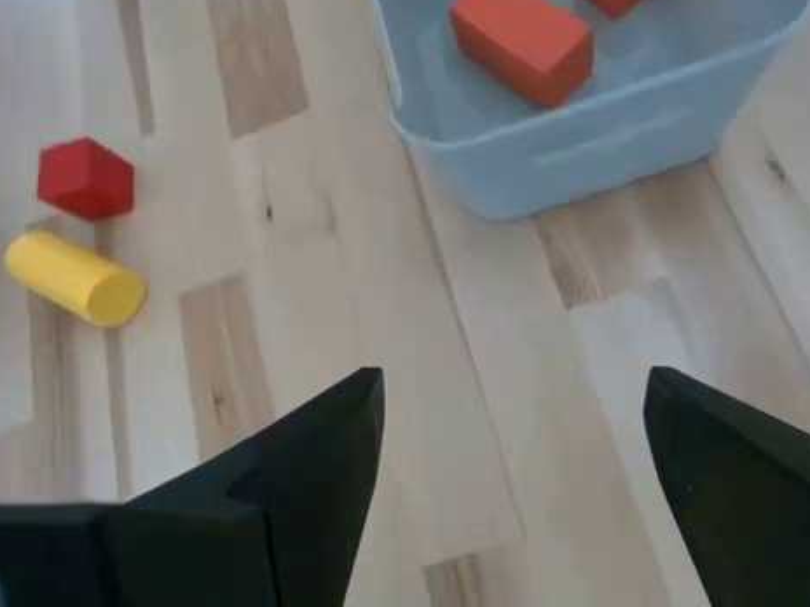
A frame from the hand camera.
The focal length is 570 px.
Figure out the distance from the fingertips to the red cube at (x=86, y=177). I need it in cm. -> 26.3 cm
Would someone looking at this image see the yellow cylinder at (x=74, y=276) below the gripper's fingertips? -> No
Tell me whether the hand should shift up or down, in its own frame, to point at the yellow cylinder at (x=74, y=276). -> Down
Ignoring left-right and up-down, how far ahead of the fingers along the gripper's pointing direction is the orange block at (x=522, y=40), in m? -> 0.164 m
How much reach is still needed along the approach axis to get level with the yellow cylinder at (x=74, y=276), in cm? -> 14.8 cm
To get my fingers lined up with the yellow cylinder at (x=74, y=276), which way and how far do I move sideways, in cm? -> 19.0 cm to the left
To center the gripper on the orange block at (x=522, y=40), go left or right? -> Right
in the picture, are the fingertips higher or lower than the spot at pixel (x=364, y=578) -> Higher
